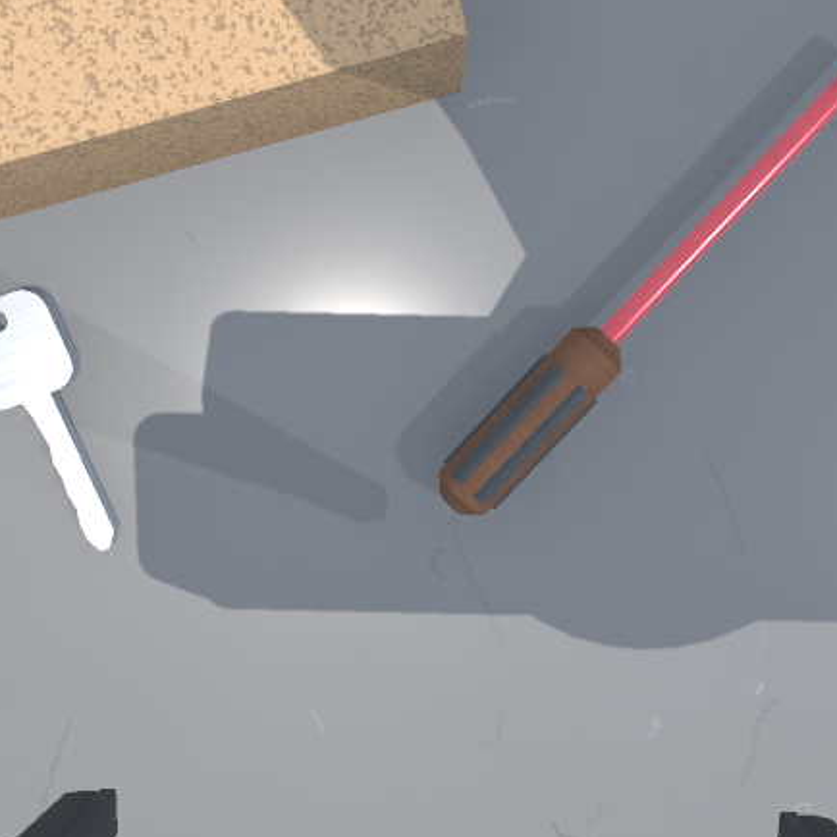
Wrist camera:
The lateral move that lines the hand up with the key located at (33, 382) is 8.0 cm left.
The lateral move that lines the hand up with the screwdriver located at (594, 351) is 2.6 cm right.
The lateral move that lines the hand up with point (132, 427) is 6.3 cm left.
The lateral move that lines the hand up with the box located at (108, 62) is 4.5 cm left.
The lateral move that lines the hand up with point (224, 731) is 4.8 cm left.
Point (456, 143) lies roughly 11.5 cm from the fingertips.
